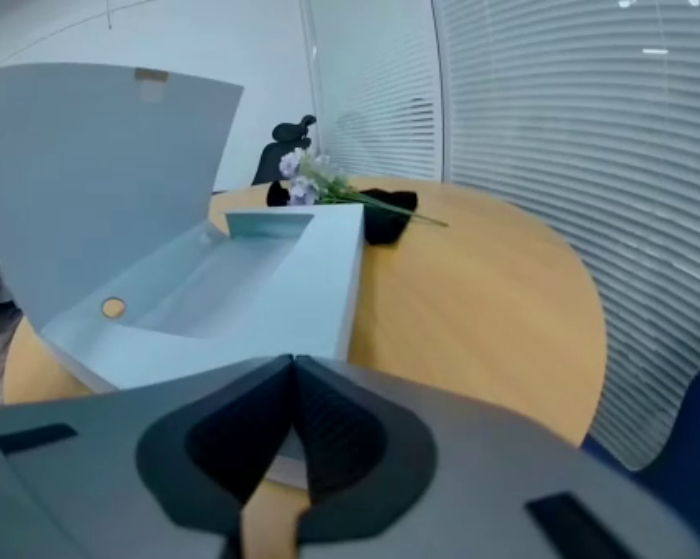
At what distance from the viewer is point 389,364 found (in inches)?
7.52

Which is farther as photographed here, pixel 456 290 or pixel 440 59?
pixel 440 59

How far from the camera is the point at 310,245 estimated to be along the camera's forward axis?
0.23m

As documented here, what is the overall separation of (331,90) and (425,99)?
0.76 metres

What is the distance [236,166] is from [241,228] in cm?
140.2

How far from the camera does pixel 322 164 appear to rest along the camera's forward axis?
39.5cm

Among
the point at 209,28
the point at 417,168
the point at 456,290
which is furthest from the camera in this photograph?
the point at 209,28

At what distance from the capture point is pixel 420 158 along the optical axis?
29.89 inches

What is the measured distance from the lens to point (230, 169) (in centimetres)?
142.7

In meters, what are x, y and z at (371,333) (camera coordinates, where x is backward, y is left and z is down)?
(-0.219, -0.019, 0.047)

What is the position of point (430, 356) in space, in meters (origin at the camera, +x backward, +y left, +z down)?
(-0.196, -0.063, 0.061)

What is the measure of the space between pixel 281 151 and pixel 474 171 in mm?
1089

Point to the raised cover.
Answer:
(84, 176)

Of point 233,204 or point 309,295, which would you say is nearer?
point 309,295

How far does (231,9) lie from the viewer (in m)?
0.91

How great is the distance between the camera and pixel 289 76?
1250 mm

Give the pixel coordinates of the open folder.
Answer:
[264,281]

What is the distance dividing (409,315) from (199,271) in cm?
25.7

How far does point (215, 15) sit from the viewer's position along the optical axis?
889 millimetres
